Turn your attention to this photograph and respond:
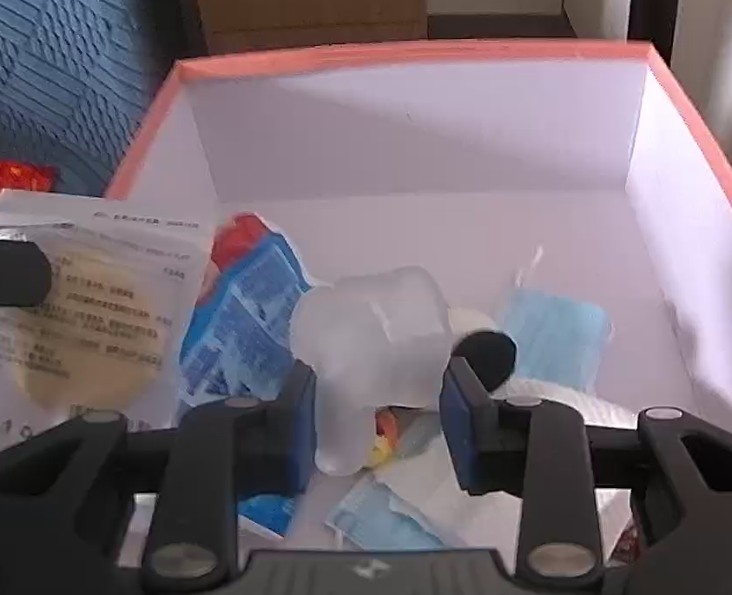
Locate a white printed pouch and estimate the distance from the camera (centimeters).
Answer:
(86, 327), 17.6 centimeters

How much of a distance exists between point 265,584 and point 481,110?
361 mm

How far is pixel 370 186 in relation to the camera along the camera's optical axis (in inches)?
16.46

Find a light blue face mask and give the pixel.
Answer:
(560, 332)

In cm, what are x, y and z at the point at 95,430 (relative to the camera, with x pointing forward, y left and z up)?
(8.5, 3.8, -2.0)

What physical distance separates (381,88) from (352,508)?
24.0cm

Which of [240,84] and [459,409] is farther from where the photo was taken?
[240,84]

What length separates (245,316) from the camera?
0.312 meters

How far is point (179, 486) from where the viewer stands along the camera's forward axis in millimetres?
74

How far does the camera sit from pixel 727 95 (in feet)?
1.599

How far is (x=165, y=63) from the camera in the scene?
0.385 metres

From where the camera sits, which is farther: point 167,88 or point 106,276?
point 167,88

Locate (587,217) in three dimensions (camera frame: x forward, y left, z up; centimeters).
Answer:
(40.4, -14.5, 5.0)

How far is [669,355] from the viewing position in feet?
1.133

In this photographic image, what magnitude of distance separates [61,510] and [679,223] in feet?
1.125

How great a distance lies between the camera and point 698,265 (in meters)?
0.309

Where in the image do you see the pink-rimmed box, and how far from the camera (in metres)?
(704, 278), 0.303 metres

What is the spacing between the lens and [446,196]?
0.416 m

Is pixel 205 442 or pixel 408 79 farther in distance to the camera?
pixel 408 79

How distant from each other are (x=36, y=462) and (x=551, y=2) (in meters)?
1.385
